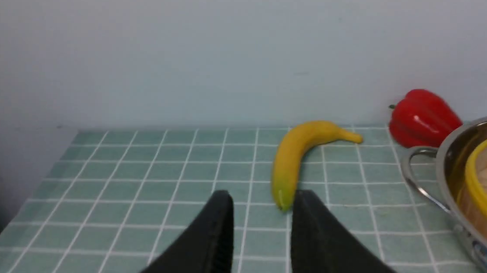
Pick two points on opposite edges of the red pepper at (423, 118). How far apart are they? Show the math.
Real span ≈ 7.7 cm
Edges: (397, 141), (444, 101)
Apparent span = √((444 - 397)² + (141 - 101)²) = 62 px
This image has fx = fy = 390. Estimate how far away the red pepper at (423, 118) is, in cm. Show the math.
Distance = focal length · real span / apparent span = 390 · 7.7 / 62 = 48.4 cm
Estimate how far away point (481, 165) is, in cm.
40.5
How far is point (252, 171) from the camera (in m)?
0.507
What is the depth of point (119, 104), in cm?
57.3
